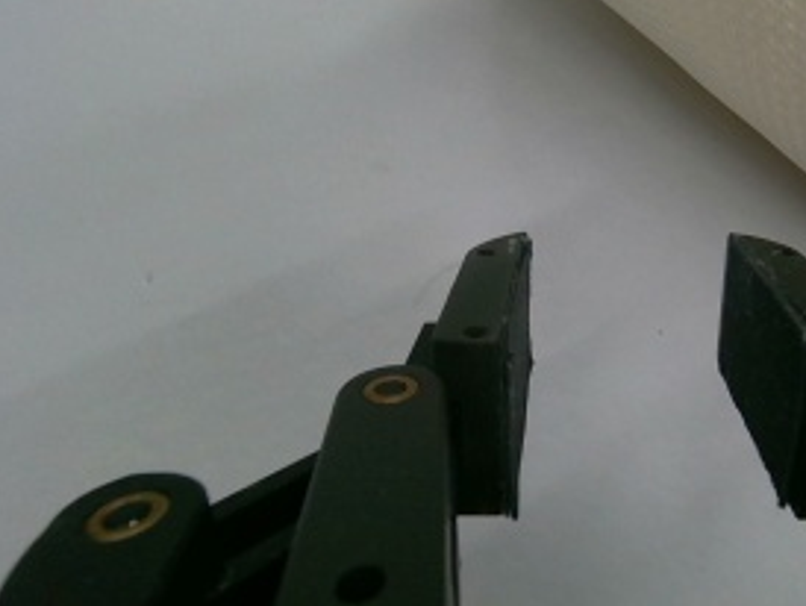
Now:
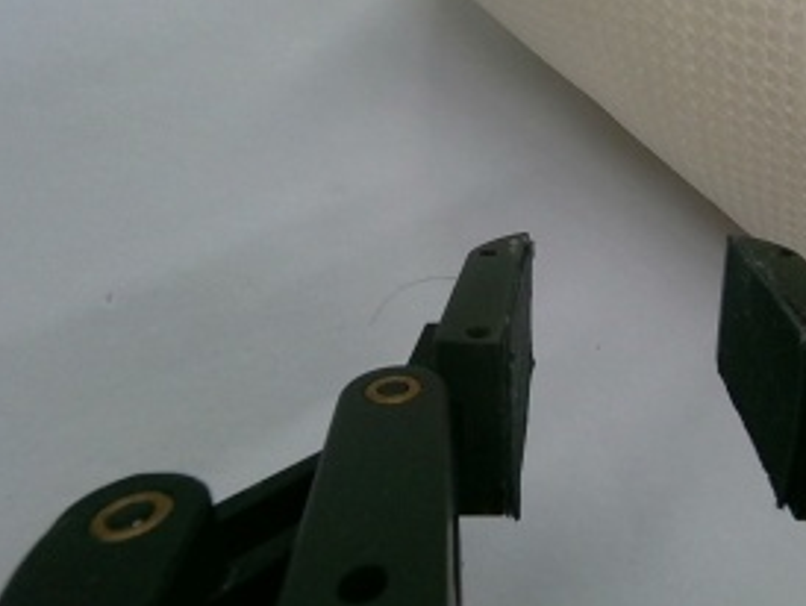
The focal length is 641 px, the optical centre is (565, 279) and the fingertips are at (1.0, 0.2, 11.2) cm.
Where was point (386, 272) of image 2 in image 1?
[433, 252]
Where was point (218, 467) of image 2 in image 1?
[233, 460]
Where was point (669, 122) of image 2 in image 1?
[765, 83]
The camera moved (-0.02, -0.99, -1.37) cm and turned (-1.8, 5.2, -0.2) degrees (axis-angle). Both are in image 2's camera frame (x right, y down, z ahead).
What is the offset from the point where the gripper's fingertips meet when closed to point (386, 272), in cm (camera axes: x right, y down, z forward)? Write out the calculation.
Match in image 1: (433, 252)
Lens distortion: small
Corrected for the turn = (433, 252) rotated by (1.8, -5.2, 0.2) degrees = (371, 230)
Disparity in y = 230 − 272 = -42 px
Pixels from centre = 230 − 279 = -49 px
Depth = (focal length × move down − pixels from centre × move ahead) ÷ disparity = (641 × (-0.99) − (-49) × (-1.37)) ÷ (-42) = (-634.59 − 67.13) ÷ (-42) = -701.72 ÷ (-42) = 16.7 cm
Right of the camera = (x − centre x) × depth ÷ focal length = (386 − 565) × 16.7 ÷ 641 = -4.7 cm
Down from the camera = (y − centre y) × depth ÷ focal length = (272 − 279) × 16.7 ÷ 641 = -0.2 cm
Offset = (right, down, depth) − fingertips = (-4.7, -0.2, 16.7) − (1.0, 0.2, 11.2) = (-5.7, -0.4, 5.5) cm
Between the fingers? no
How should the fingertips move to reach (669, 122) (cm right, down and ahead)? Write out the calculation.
Match in image 1: (765, 83)
Lens distortion: small
Corrected for the turn = (765, 83) rotated by (1.8, -5.2, 0.2) degrees = (705, 66)
Disparity in y = 66 − 122 = -56 px
Pixels from centre = 66 − 279 = -213 px
Depth = (focal length × move down − pixels from centre × move ahead) ÷ disparity = (641 × (-0.99) − (-213) × (-1.37)) ÷ (-56) = (-634.59 − 291.81) ÷ (-56) = -926.4 ÷ (-56) = 16.5 cm
Right of the camera = (x − centre x) × depth ÷ focal length = (669 − 565) × 16.5 ÷ 641 = 2.7 cm
Down from the camera = (y − centre y) × depth ÷ focal length = (122 − 279) × 16.5 ÷ 641 = -4.0 cm
Offset = (right, down, depth) − fingertips = (2.7, -4.0, 16.5) − (1.0, 0.2, 11.2) = (1.7, -4.2, 5.3) cm
Between the fingers? no
